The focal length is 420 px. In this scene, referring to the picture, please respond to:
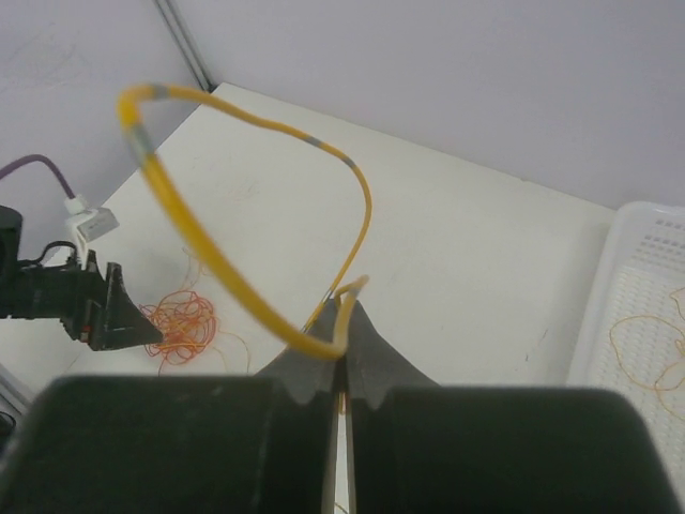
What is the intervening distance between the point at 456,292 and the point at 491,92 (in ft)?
0.98

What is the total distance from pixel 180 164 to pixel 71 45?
0.27m

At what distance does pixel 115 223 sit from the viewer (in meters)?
0.51

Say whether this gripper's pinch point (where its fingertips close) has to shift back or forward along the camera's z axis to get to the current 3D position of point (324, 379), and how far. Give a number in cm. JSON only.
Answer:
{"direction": "back", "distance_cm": 7.1}

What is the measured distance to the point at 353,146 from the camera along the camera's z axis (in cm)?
80.8

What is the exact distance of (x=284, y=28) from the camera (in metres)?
0.72

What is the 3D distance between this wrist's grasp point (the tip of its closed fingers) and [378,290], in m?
0.51

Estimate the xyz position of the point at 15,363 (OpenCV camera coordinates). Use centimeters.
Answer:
(-54.7, 16.5, 67.8)

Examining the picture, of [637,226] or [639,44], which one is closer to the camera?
[639,44]

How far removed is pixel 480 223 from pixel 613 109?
0.24 metres

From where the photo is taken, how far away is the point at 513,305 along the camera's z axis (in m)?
0.61

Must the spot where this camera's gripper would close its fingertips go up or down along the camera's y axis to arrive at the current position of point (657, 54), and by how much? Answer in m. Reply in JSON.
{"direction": "up", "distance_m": 0.247}

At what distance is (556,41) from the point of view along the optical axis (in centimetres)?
49.8

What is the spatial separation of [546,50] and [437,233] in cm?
29.4

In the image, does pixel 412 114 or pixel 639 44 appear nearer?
pixel 639 44

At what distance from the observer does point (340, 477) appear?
0.10m

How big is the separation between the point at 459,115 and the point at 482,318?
0.33 m

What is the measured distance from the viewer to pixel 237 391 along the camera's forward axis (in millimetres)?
33

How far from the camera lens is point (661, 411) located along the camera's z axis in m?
0.50

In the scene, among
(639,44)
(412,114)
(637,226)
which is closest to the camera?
(639,44)

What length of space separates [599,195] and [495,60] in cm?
27.3

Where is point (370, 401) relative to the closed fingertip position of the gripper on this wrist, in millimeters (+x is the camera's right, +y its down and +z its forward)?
(4, -4, -109)

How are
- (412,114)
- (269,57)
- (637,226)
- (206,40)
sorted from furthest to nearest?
(206,40), (269,57), (412,114), (637,226)

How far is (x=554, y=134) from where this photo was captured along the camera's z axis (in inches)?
23.75

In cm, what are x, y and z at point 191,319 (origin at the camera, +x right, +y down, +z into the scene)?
(-25.4, 9.2, 68.1)

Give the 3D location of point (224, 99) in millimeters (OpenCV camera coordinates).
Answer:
(-277, -374, 942)
